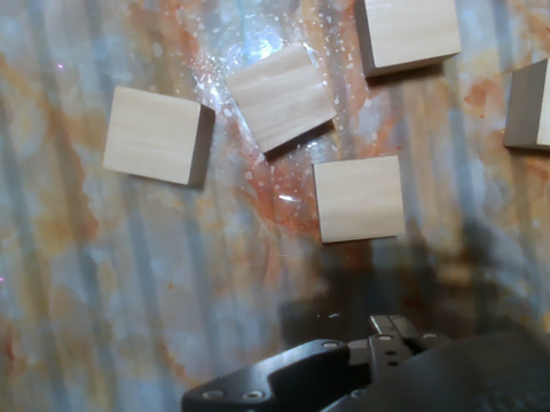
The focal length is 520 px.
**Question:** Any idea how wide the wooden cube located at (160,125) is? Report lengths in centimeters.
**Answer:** 7.2 centimeters.

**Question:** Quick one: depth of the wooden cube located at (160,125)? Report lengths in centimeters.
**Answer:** 36.2 centimeters.

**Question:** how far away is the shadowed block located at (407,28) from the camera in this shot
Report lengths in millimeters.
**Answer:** 357 millimeters.

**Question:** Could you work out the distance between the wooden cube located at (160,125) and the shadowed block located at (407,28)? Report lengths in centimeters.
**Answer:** 18.3 centimeters.

